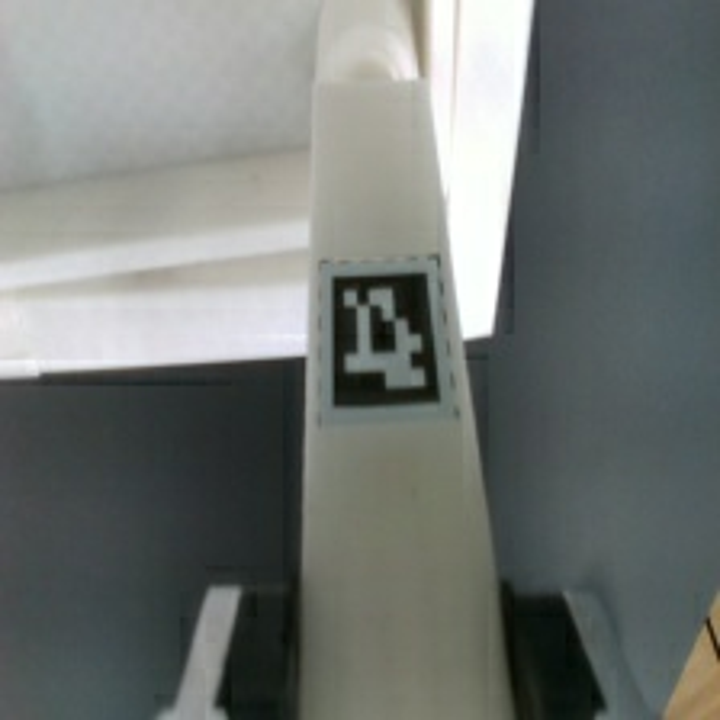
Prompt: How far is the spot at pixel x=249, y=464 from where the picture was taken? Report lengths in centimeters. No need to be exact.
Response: Roughly 26 cm

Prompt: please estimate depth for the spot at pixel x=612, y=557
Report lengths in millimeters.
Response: Roughly 303 mm

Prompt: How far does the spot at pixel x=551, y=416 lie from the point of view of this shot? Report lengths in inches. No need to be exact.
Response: Roughly 10 in

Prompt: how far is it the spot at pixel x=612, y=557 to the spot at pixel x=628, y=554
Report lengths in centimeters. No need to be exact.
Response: Roughly 1 cm

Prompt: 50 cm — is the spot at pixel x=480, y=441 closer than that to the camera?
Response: Yes

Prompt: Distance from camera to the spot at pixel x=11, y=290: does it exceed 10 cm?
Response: Yes

